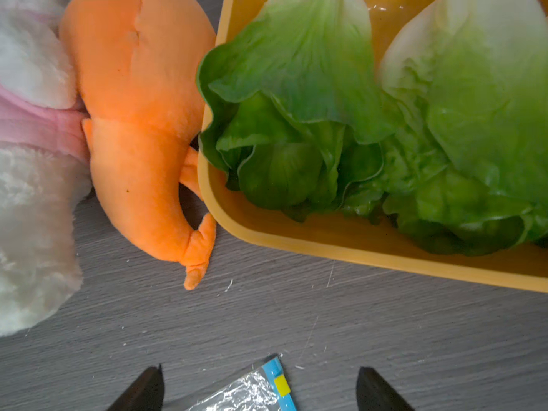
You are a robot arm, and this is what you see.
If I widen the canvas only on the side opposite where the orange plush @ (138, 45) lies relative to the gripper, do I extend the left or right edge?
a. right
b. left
a
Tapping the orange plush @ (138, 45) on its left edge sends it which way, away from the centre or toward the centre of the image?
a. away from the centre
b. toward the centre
b
